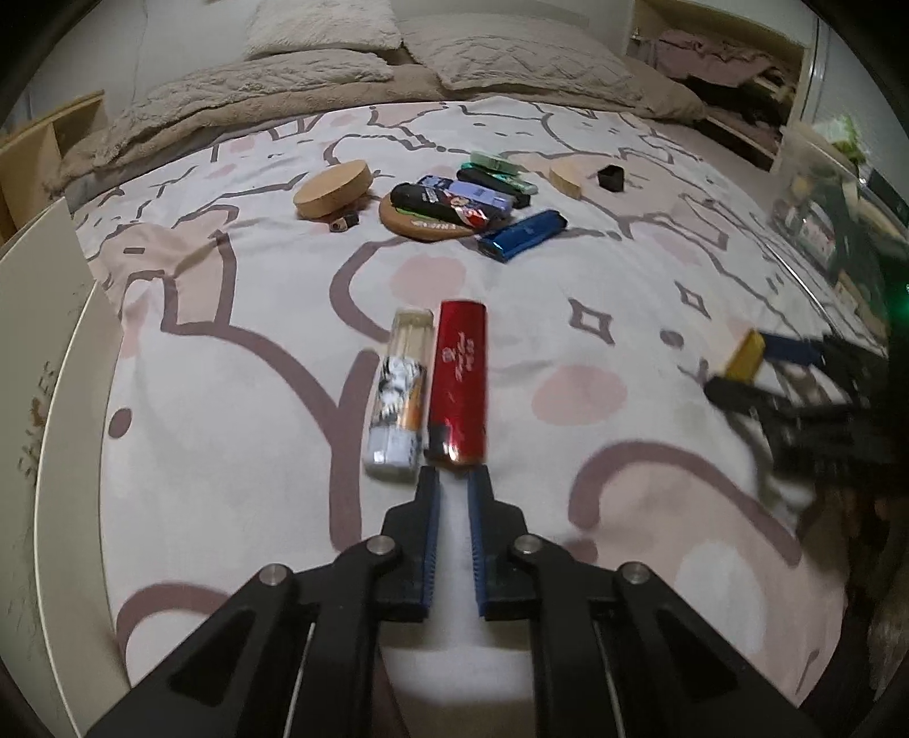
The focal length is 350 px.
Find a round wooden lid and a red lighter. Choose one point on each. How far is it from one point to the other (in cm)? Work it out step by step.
Round wooden lid: pixel (339, 185), depth ≈ 21.6 cm
Red lighter: pixel (459, 372), depth ≈ 13.8 cm
Difference across the image ≈ 16.7 cm
Depth difference = 21.6 − 13.8 = 7.8 cm
Distance = √(difference across the image² + depth difference²) = √(16.7² + 7.8²) = 18.4 cm
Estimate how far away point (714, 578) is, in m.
0.093
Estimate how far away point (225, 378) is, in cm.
14.4
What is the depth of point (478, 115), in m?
0.438
